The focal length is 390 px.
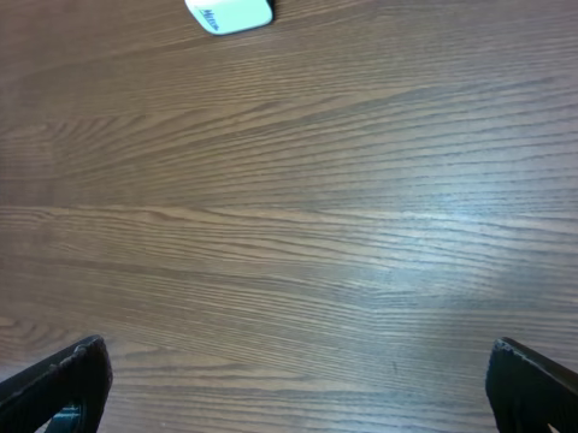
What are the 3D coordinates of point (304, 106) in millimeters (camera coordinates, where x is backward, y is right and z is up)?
(-418, 17, 118)

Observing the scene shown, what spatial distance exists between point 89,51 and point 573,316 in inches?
25.83

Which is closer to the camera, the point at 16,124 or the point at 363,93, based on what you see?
the point at 363,93

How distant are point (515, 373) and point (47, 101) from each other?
2.225 feet

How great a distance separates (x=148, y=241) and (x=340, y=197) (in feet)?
0.80

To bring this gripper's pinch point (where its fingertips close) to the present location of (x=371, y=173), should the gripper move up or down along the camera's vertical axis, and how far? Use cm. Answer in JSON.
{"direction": "up", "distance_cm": 7.6}

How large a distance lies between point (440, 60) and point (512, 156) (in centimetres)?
11.4

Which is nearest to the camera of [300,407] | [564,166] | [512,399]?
[512,399]

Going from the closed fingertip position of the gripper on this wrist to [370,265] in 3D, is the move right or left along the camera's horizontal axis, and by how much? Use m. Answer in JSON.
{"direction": "right", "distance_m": 0.076}

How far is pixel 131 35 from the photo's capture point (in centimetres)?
53.1

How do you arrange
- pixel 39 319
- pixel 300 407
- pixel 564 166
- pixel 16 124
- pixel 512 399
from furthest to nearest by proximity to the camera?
pixel 16 124 → pixel 39 319 → pixel 300 407 → pixel 564 166 → pixel 512 399

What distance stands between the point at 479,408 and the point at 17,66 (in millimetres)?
775

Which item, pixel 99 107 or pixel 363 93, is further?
pixel 99 107

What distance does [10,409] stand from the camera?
65mm

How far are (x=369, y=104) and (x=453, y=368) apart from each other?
25.9 centimetres

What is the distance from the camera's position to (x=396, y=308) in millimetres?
358

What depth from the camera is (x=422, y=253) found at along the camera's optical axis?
1.164 ft

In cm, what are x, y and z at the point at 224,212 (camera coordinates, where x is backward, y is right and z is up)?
(-44.1, -7.2, 0.5)

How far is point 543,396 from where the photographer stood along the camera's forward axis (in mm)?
73

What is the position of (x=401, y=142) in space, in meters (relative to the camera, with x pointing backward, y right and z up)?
(-0.373, 0.109, 0.071)

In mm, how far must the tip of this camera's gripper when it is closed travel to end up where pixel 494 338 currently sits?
295

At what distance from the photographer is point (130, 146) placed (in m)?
0.51

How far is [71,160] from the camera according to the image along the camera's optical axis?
548 mm

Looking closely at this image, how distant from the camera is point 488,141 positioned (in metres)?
0.34

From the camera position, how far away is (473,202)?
0.34 m

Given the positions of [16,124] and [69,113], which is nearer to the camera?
[69,113]

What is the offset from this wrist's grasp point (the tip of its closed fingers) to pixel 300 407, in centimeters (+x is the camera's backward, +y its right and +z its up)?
(-28.8, 1.0, -15.3)
